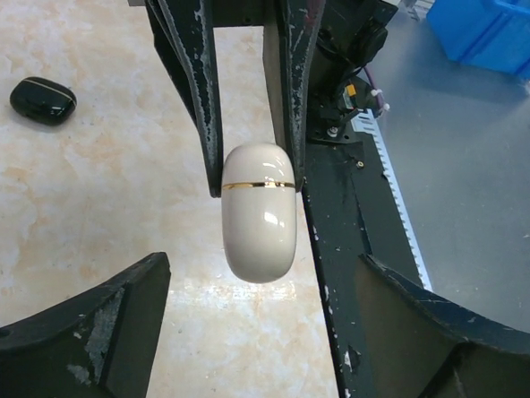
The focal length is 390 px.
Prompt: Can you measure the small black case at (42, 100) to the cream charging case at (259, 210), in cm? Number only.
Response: 34

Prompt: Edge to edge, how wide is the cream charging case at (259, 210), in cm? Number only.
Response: 2

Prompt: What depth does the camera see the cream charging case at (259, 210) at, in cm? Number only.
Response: 11

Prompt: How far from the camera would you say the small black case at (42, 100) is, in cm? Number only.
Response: 36

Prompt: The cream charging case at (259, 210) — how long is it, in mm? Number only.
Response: 41

